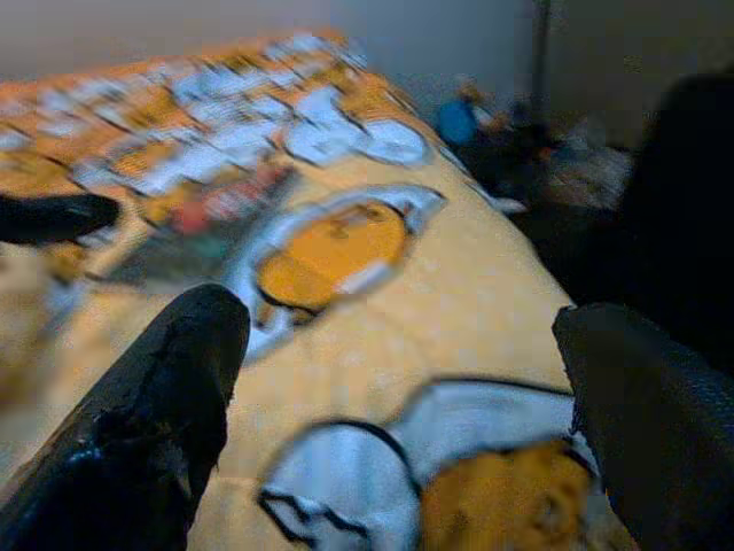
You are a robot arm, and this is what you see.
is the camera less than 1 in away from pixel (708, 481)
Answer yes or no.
no
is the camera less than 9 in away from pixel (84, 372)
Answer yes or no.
no
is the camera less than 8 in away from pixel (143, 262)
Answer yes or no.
no
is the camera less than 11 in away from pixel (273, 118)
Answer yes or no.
no
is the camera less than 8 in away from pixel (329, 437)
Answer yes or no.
no
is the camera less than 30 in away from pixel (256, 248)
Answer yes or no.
yes
